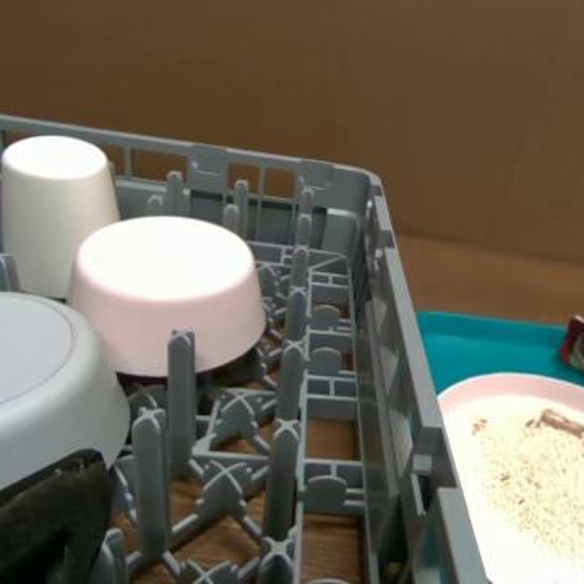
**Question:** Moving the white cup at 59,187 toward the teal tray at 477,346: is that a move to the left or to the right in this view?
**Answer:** right

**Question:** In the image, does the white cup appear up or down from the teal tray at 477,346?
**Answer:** up

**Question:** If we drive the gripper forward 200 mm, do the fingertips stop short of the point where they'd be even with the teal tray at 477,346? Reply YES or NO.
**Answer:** YES

